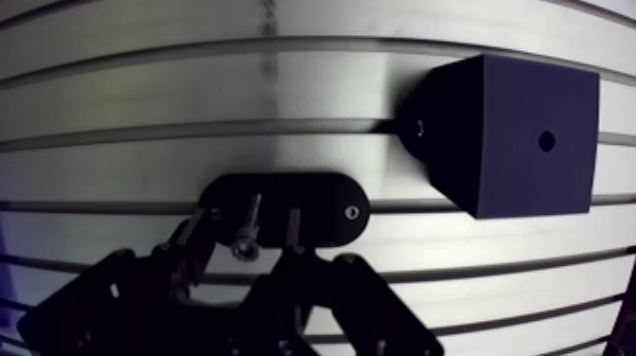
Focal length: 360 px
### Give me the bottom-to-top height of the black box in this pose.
Its top is 7.1 cm up.

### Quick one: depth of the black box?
Looks like 14.5 cm.

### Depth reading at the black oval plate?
Depth: 21.4 cm.

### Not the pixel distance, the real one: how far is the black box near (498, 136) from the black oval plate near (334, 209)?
Looks like 10.4 cm.

